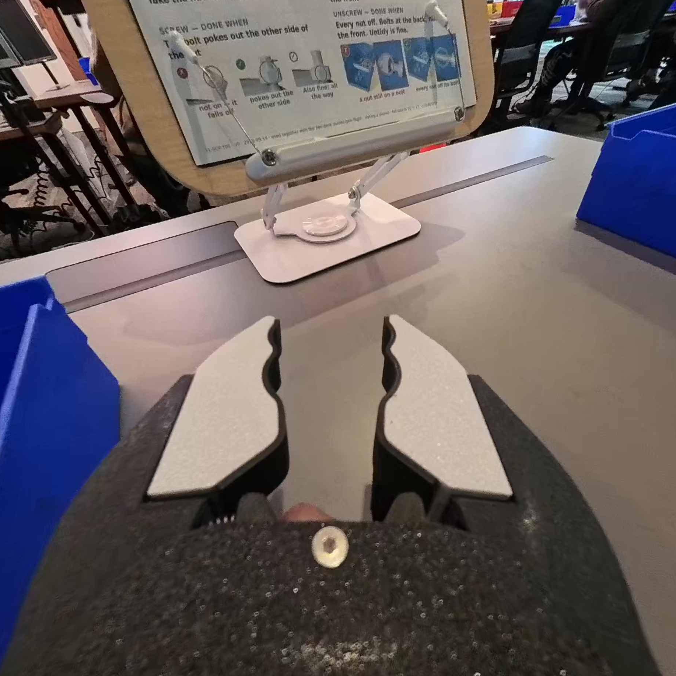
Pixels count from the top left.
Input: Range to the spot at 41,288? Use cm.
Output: Approximately 19.0 centimeters.
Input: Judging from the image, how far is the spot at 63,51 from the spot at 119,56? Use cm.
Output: Approximately 453.3 centimeters.
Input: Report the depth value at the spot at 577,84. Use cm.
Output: Approximately 283.9 centimeters.
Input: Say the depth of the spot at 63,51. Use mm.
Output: Approximately 2892 millimeters.
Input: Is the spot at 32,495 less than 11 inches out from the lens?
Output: Yes.
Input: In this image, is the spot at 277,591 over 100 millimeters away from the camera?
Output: No.
